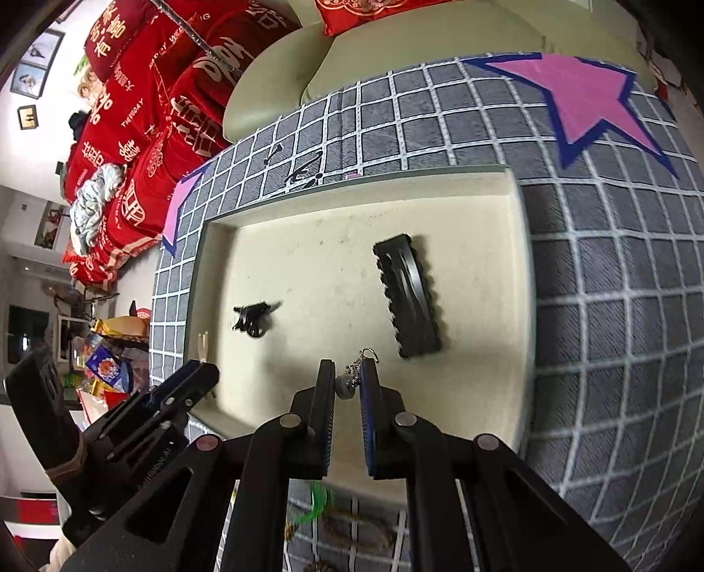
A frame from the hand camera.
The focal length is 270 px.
Q1. Would the spot at pixel (x=434, y=260) be farther from the viewpoint than the spot at pixel (x=396, y=161)? Answer yes or no.
A1. No.

Q2. Would the spot at pixel (x=308, y=406) be farther from the viewpoint than the spot at pixel (x=326, y=348)? Answer yes or no.
A2. No.

Q3. Would the spot at pixel (x=431, y=154) be farther from the viewpoint than the spot at pixel (x=306, y=214)? Answer yes or no.
A3. No.

Q4. What depth would a depth sensor at the camera report for the spot at pixel (x=201, y=262)? Tell me briefly.
A4. The camera is 259 mm from the spot at pixel (x=201, y=262).

Q5. Based on this photo, what's the distance between the spot at pixel (x=434, y=260) and the spot at pixel (x=306, y=214)? Tell me briefly.
A5. 121 mm or so.

